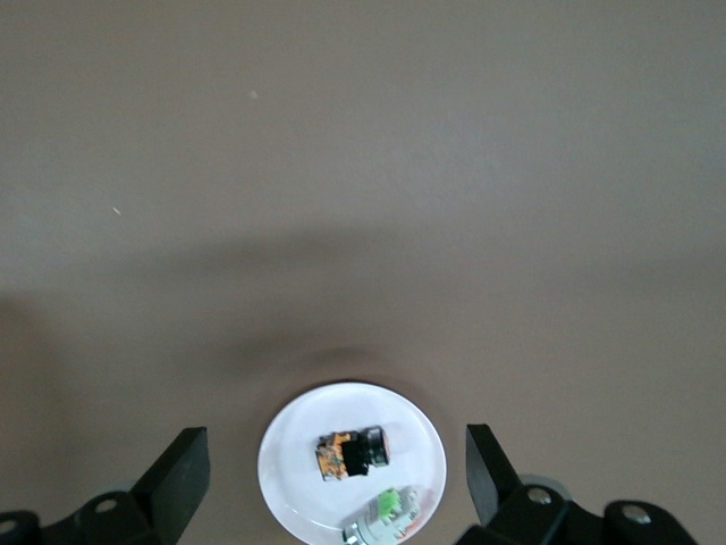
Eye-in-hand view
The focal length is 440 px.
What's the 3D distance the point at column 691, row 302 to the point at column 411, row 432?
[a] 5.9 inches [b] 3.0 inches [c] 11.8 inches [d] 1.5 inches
[c]
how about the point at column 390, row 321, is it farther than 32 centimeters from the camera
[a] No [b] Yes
[b]
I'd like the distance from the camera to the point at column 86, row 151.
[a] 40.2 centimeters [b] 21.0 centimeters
[a]
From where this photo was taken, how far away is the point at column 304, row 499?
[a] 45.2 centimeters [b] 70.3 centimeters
[a]
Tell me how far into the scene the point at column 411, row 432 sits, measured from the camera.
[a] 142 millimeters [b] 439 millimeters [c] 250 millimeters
[b]
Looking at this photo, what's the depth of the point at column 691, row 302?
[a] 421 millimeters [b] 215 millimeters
[a]
